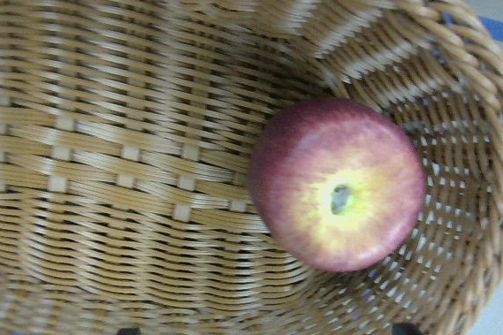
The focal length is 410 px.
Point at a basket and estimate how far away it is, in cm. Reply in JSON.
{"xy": [112, 98], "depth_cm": 21.0}
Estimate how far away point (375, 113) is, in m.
0.175
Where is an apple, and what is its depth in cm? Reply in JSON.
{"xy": [339, 178], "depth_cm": 16.8}
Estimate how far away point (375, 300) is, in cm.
24.6
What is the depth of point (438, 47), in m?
0.169
